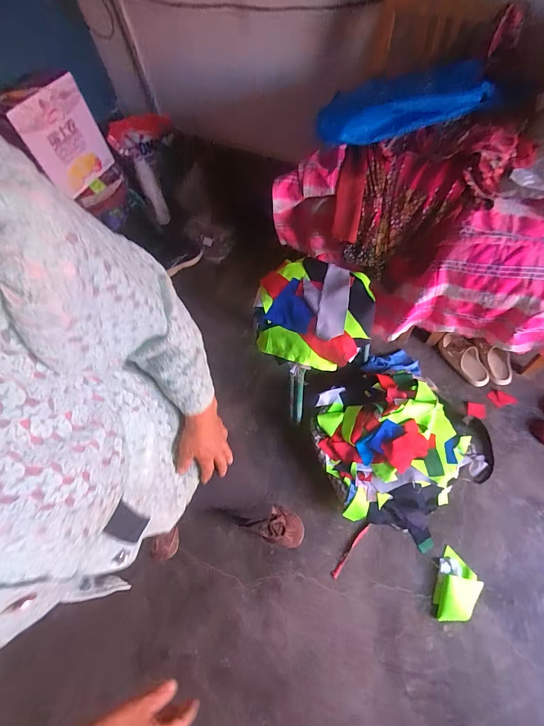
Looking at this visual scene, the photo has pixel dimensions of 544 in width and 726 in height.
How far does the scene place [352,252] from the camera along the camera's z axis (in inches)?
37.59

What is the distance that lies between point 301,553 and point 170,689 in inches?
26.26

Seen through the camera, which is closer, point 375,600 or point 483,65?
point 483,65

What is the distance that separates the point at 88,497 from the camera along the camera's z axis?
0.27m

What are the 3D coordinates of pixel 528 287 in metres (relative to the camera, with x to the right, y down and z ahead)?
(0.576, -0.171, 0.761)

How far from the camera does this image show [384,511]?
1.06m

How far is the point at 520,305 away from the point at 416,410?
412 millimetres

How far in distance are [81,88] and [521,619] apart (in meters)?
2.15

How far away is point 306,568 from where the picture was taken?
1073mm

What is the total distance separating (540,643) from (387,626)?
1.308ft

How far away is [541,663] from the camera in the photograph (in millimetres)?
909

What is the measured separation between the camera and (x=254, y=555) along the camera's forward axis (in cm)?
110.1

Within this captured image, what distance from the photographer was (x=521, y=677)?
2.971 feet

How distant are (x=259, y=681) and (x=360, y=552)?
1.393 feet

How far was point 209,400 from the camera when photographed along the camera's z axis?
0.53 m

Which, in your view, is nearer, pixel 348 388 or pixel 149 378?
pixel 149 378

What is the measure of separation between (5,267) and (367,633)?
3.958 ft

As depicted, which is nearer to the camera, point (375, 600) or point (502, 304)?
point (502, 304)

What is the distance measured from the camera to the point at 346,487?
1064 mm

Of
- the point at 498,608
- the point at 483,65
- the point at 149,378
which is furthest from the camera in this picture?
the point at 498,608

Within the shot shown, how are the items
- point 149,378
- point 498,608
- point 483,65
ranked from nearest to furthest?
point 149,378 → point 483,65 → point 498,608

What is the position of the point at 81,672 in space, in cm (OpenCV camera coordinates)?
(-48.3, 79.0, 97.8)

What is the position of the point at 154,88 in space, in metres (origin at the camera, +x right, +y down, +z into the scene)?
(-0.494, -1.169, 1.530)
